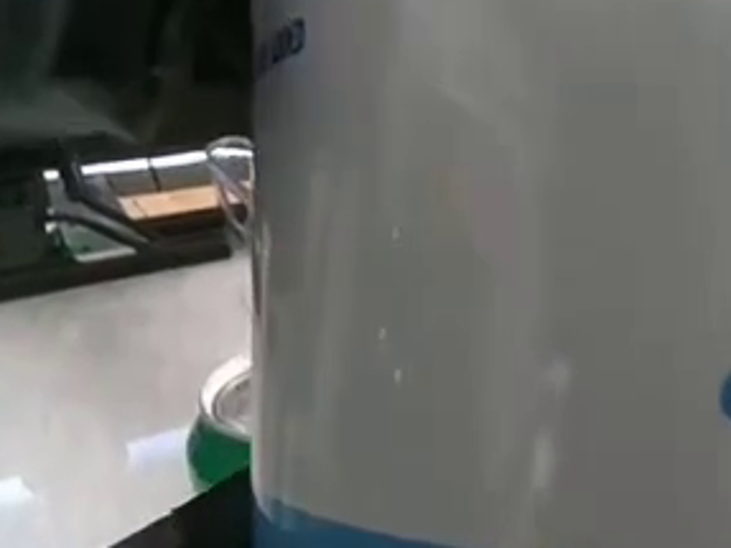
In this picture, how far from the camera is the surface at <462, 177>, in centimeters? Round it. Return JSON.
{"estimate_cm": 5}
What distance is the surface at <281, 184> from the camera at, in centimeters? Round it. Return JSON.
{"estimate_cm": 7}
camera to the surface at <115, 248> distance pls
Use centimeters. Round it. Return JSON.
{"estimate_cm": 68}
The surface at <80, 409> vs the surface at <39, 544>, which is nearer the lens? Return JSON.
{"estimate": "surface at <39, 544>"}
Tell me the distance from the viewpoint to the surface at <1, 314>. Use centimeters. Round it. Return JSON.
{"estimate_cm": 63}
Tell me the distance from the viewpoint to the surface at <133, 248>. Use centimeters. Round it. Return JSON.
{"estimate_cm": 69}
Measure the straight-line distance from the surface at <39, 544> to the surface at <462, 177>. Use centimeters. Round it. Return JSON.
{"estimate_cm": 41}
